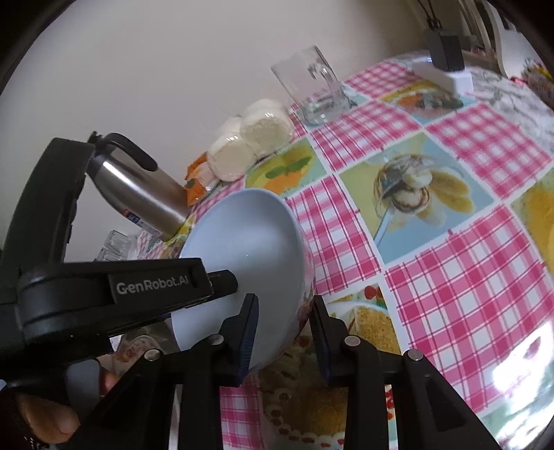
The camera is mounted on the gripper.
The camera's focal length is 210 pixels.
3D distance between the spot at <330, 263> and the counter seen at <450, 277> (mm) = 96
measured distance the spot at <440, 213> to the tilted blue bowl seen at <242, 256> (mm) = 157
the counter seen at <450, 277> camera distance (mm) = 107
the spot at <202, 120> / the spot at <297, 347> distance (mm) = 498
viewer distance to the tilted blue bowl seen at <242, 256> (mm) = 156
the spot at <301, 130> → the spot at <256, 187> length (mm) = 129
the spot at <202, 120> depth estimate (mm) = 416
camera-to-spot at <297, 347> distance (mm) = 149
